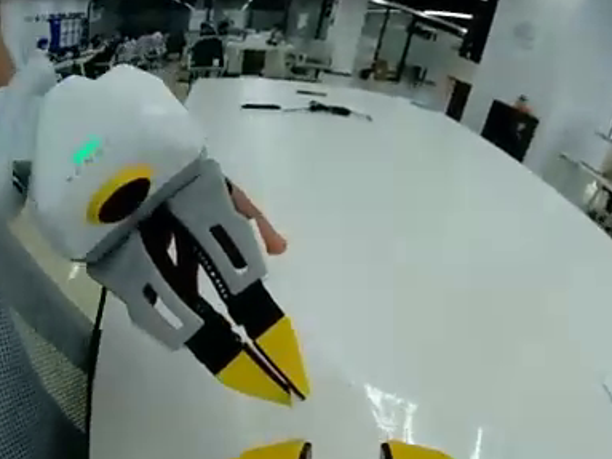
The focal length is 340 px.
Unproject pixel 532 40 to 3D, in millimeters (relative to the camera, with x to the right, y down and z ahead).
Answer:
(1597, -1495, 1801)

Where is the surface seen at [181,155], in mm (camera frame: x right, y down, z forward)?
(-47, -28, 119)

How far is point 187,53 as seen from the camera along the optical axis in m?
4.19

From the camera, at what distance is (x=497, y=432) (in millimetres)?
233

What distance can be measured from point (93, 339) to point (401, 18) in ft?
19.96

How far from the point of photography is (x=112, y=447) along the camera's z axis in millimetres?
188

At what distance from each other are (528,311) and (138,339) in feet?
1.58

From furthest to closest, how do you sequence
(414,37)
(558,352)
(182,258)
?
(414,37) → (558,352) → (182,258)

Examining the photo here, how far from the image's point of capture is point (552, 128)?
1792 millimetres

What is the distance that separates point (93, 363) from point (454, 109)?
3023mm

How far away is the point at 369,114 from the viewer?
44.12 inches

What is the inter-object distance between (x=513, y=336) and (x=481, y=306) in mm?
59

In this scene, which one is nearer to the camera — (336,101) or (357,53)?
(336,101)

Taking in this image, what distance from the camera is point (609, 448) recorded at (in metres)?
0.20

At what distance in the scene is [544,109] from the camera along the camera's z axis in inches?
71.52

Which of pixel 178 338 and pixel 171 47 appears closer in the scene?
pixel 178 338

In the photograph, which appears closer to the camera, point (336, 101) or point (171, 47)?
point (336, 101)

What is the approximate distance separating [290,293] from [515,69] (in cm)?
261.9

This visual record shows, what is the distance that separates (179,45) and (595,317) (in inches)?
219.39

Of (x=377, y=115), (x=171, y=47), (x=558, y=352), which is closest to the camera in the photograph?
(x=558, y=352)

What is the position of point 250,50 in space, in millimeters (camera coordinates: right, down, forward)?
(-868, -2638, 4411)

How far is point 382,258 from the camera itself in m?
0.43

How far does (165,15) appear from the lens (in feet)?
13.25
